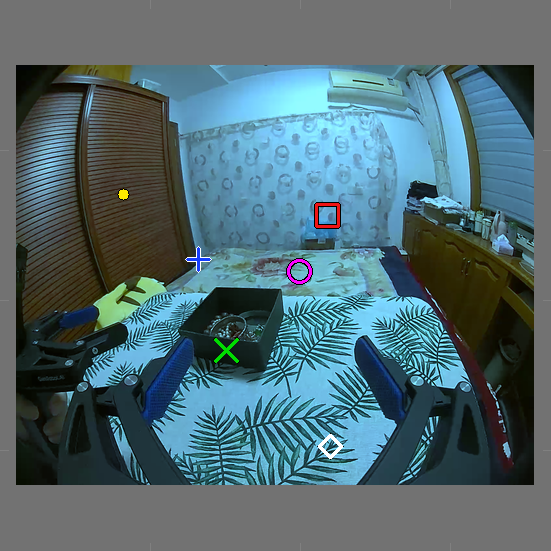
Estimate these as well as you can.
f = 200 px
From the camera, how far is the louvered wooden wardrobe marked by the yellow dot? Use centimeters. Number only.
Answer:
76.2
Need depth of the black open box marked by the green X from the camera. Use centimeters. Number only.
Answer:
24.8
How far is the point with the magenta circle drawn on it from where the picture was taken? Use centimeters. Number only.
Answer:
118.0
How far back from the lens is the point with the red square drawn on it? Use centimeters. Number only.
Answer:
199.4
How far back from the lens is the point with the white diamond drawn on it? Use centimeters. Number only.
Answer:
14.6
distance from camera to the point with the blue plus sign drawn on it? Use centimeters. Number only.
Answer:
242.4
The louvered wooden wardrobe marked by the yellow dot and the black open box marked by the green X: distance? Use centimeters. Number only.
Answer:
106.7
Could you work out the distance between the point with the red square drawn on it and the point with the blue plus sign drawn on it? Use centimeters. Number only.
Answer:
166.0
